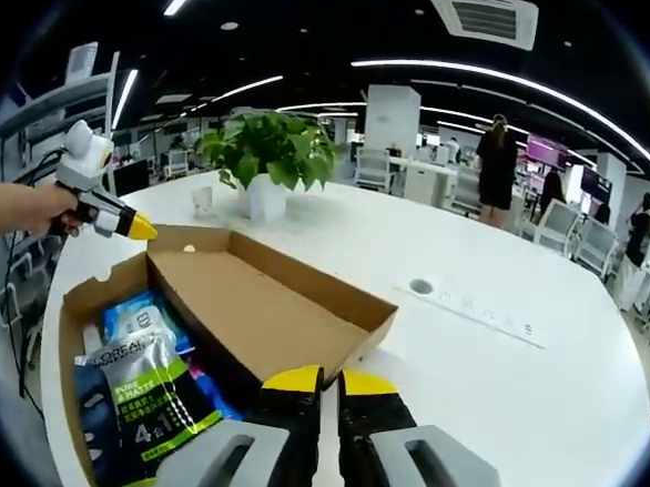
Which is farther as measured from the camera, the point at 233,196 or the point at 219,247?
the point at 233,196

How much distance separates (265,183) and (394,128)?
17.223ft

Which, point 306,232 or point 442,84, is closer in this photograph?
point 306,232

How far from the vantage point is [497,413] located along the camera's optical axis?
0.150 m

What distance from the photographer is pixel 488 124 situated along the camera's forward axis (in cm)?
458.7

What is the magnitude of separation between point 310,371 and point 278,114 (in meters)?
0.559

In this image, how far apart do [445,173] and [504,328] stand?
2.875m

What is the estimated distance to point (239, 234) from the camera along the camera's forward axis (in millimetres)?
363

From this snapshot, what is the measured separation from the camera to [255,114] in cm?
44.7

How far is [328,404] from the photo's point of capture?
187mm

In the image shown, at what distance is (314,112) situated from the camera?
5422mm

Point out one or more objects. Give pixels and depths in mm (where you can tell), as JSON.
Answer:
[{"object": "packets", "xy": [145, 399]}, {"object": "lid", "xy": [261, 304], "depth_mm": 242}, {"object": "flat cable panel", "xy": [471, 304]}]

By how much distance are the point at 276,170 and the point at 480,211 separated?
8.439 ft

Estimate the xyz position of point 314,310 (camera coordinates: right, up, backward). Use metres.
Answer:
(-0.012, -0.076, -0.262)

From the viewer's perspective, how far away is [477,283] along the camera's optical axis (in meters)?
0.385

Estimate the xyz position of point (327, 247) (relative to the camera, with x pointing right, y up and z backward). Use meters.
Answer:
(0.006, -0.009, -0.488)

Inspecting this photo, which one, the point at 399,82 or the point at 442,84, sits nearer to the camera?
the point at 442,84

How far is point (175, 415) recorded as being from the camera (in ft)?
0.339
